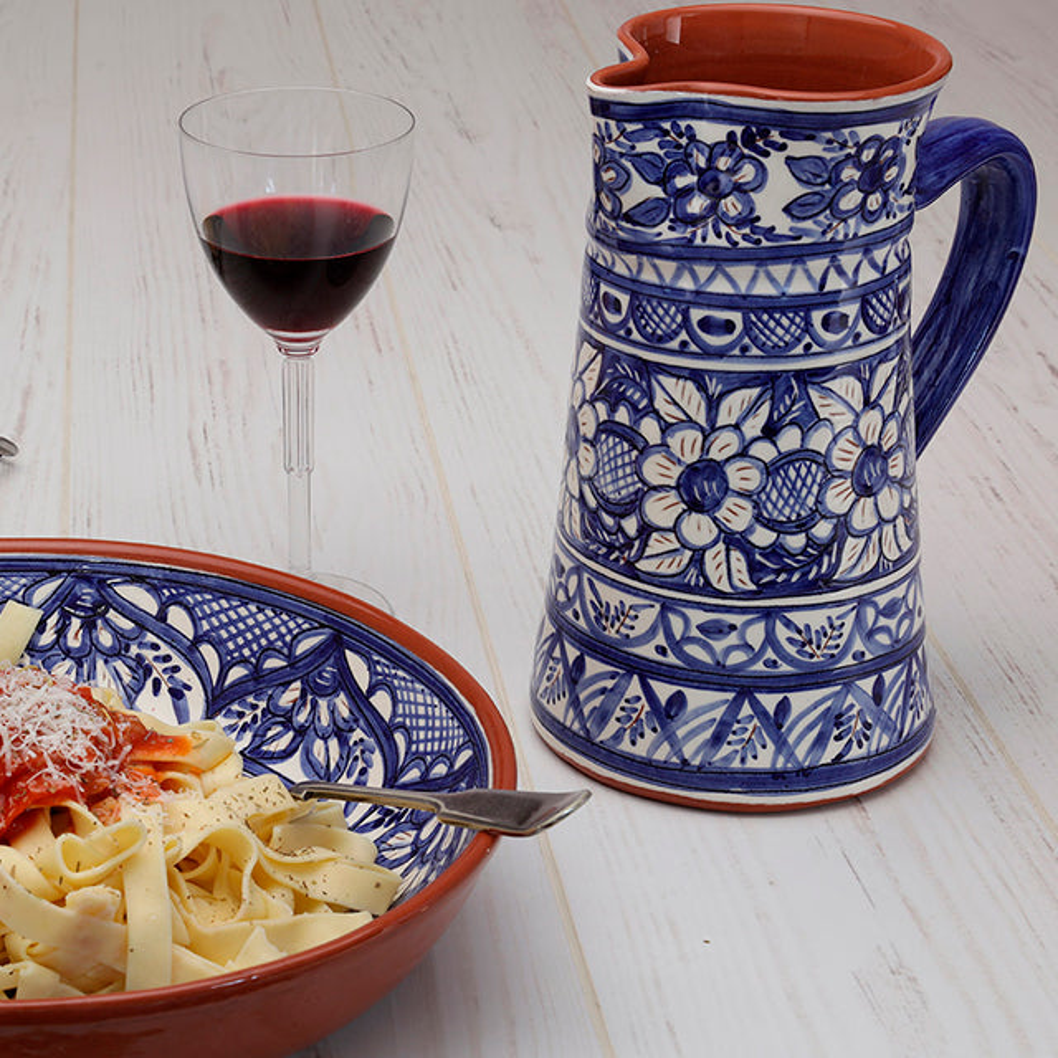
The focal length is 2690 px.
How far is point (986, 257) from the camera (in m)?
0.937
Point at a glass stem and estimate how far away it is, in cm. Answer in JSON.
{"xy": [298, 455], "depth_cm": 104.5}
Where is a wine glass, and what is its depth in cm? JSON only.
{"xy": [298, 237], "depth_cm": 98.6}
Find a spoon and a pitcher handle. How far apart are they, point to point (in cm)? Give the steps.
Spoon: at (462, 805), depth ~ 82.2 cm
Pitcher handle: at (971, 253), depth ~ 94.1 cm
Gap in the image plane ~ 25.2 cm
Depth gap = 94.1 - 82.2 = 11.9 cm
Straight-line distance = sqrt(gap in the image plane**2 + depth gap**2) = sqrt(25.2**2 + 11.9**2) = 27.9 cm
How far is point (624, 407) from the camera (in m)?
0.903
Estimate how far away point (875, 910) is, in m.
0.890
